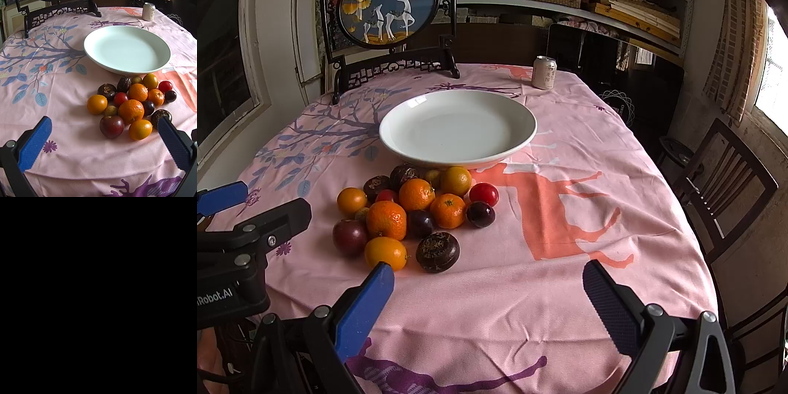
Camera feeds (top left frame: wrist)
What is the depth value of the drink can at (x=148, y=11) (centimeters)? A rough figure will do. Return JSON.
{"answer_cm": 49}
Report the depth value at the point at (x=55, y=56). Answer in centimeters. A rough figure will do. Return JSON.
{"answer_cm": 36}
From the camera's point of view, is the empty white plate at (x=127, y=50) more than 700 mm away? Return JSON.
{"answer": false}
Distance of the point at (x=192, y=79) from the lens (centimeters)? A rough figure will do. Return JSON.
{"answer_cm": 29}
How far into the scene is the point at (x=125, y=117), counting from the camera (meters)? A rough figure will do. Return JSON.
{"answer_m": 0.22}
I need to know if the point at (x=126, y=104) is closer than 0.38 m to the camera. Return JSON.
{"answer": true}
